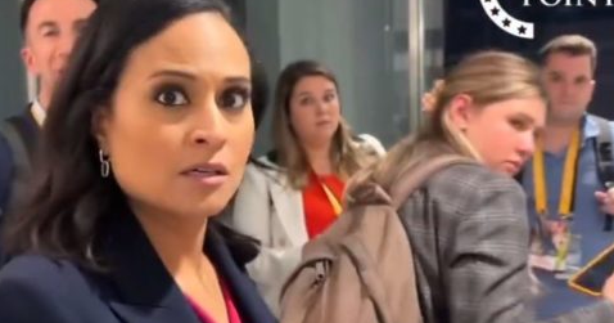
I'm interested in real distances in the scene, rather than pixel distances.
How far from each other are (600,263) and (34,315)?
220 cm

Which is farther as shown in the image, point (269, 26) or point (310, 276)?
point (269, 26)

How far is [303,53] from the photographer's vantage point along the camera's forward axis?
4297 mm

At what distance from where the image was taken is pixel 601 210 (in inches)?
112

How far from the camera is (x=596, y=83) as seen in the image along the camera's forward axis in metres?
3.00

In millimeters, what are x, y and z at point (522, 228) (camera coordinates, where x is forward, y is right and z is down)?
(1750, 368, 115)

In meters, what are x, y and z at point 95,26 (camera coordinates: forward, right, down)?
(0.91, -0.19, -0.12)

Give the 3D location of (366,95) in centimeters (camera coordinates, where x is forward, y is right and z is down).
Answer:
(410, 24, -27)

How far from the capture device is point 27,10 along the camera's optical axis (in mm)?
1817

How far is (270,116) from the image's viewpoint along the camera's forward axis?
322cm

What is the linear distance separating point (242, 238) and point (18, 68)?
1.87 meters

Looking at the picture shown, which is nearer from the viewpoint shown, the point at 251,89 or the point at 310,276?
the point at 251,89

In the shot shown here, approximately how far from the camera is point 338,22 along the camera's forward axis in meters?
4.22

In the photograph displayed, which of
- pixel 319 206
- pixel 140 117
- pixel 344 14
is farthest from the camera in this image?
pixel 344 14

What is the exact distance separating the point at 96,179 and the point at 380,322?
885 mm

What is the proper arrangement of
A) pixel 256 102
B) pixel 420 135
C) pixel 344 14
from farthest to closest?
1. pixel 344 14
2. pixel 420 135
3. pixel 256 102

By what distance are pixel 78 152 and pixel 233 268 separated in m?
0.22

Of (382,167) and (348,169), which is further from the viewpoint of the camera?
(348,169)

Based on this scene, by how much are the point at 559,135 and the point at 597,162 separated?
5.5 inches

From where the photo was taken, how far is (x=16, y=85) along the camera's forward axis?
280 centimetres

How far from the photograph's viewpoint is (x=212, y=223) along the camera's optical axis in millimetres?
1094

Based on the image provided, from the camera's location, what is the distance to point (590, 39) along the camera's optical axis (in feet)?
9.77

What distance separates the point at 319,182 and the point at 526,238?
127 cm
